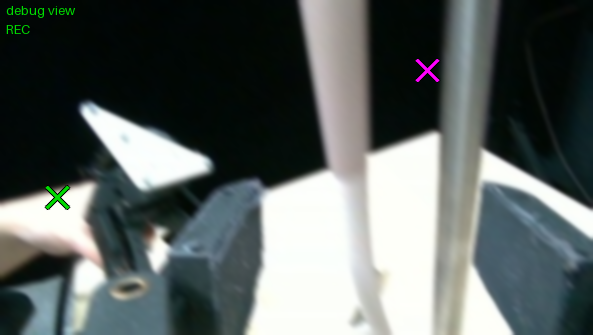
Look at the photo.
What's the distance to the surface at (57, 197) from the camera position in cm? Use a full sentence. The surface at (57, 197) is at a depth of 38 centimeters.
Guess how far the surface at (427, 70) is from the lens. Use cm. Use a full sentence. The range from the camera to the surface at (427, 70) is 142 centimeters.
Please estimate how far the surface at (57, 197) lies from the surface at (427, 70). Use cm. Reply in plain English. Straight-line distance, the surface at (57, 197) to the surface at (427, 70): 128 centimeters.
